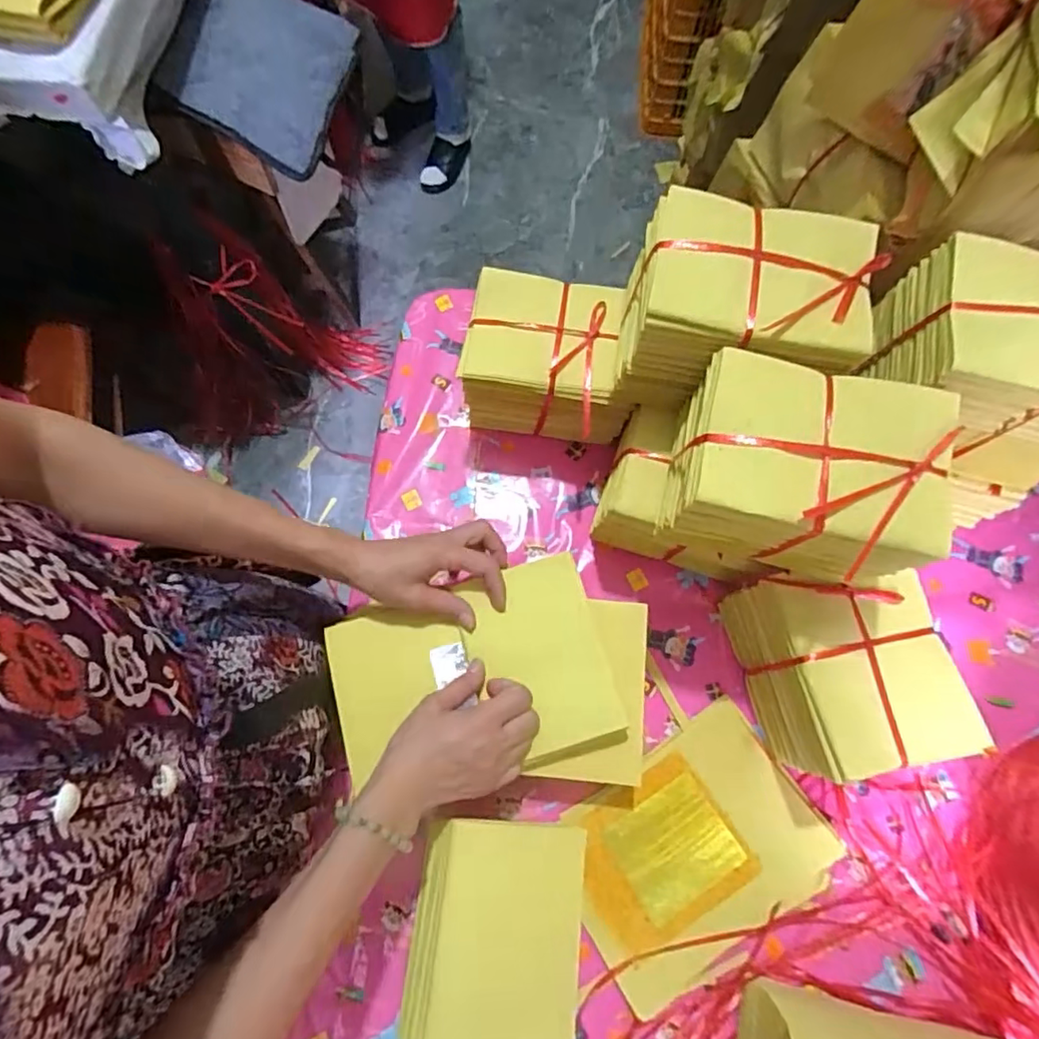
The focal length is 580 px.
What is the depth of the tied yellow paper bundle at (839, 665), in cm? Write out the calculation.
Edges: (787, 579), (860, 781)
True size ≈ 19.2 cm
Size in the image = √((860 - 787)² + (781 - 579)²) = 215 px
Distance from the camera = focal length · true size / size in the image = 580 · 19.2 / 215 = 51.8 cm
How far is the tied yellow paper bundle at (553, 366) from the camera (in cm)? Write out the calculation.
Edges: (545, 277), (545, 437)
True size ≈ 16.8 cm
Size in the image = 437 - 277 = 160 px
Distance from the camera = focal length · true size / size in the image = 580 · 16.8 / 160 = 60.9 cm
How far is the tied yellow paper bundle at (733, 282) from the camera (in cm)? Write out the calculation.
Edges: (625, 298), (870, 298)
True size ≈ 20.0 cm
Size in the image = 870 - 625 = 245 px
Distance from the camera = focal length · true size / size in the image = 580 · 20.0 / 245 = 47.3 cm
